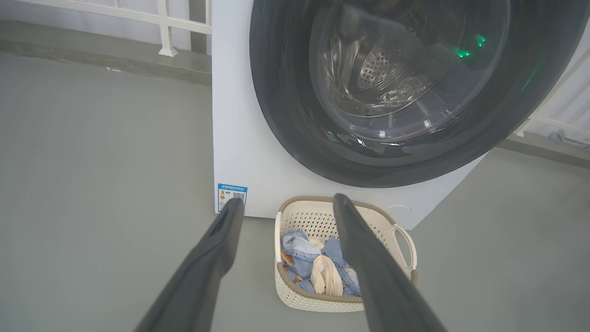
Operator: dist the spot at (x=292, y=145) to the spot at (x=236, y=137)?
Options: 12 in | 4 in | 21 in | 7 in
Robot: 4 in
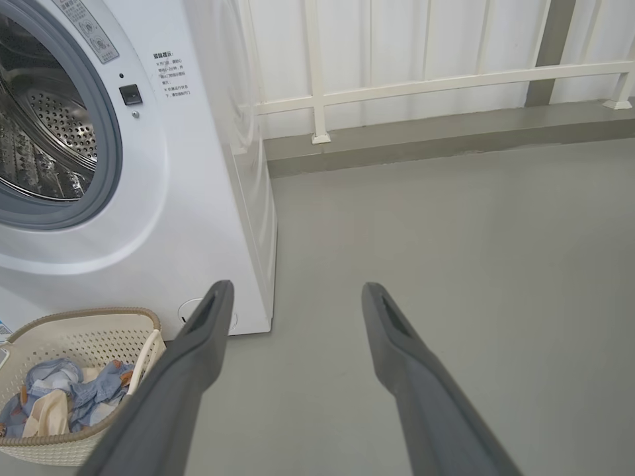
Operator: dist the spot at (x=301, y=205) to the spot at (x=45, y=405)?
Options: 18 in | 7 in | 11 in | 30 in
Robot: 30 in
